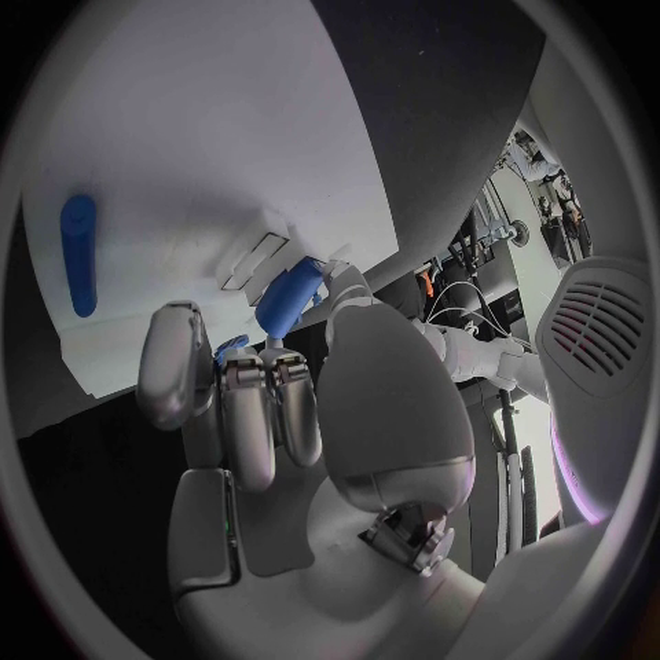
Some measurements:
How far apart are point (436, 212) and point (454, 161) in real space, point to point, in cm? No need to be exact. Write numbers in words.
Answer:
Eleven centimetres
Point (366, 261) — depth, in cm? No need to be exact. Write numbers in words.
Answer:
Twenty-eight centimetres
Where along the depth axis is point (454, 161), counting from the camera, in cm? No need to be exact. Write numbers in words.
Answer:
Twelve centimetres
distance camera point (436, 212)
Report lengths in cm. No need to be exact. Write numbers in words.
Answer:
Twenty-three centimetres
What's the distance from my viewpoint to point (336, 167), in cm? No need to be exact. Write numbers in words.
Answer:
Nine centimetres
Is point (169, 268) nearer than 16 centimetres to the camera or not? (yes/no)
Answer:
Yes
What depth would a depth sensor at the camera report for point (267, 261), in cm? No need to be exact. Write numbers in words.
Answer:
Twelve centimetres
Point (239, 212) — depth, in cm? No need to be exact. Write numbers in words.
Answer:
Nine centimetres
